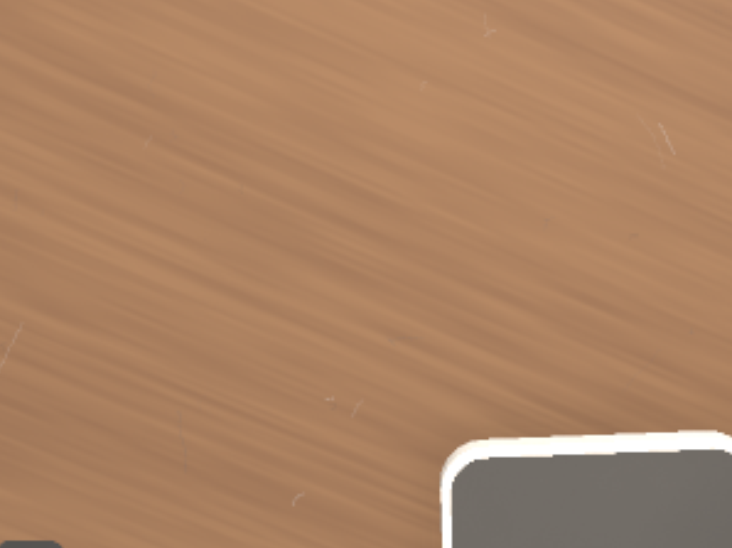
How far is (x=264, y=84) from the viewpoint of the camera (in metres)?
0.29

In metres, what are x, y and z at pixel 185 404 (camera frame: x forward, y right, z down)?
(0.307, -0.040, 0.029)

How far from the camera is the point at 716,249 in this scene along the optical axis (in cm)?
30.0

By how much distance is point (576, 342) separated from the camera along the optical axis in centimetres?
30.4

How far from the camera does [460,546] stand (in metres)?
0.30

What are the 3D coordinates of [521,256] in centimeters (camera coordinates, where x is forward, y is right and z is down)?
(30.0, 3.4, -0.4)

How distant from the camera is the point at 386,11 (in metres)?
0.29

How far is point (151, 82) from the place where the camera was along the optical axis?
0.29m

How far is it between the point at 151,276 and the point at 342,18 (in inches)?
2.75

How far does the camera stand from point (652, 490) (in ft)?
0.99

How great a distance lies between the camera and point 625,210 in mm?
298

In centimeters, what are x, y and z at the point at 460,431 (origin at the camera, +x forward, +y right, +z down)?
(30.8, 2.1, 3.5)

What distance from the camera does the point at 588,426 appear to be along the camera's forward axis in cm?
30.8
